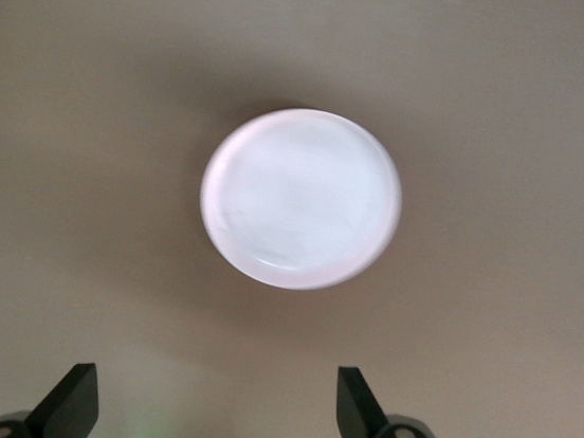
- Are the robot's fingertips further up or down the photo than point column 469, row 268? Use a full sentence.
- In the photo, the robot's fingertips appear further down.
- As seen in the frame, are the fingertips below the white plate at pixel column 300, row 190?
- Yes.
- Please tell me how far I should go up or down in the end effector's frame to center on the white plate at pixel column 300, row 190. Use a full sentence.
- The up/down move of the end effector in its own frame that lines it up with the white plate at pixel column 300, row 190 is 67 mm up.
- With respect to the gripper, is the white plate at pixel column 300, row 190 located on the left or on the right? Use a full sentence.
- With the gripper as reference, the white plate at pixel column 300, row 190 sits to the right.
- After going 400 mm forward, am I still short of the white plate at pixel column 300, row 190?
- No.
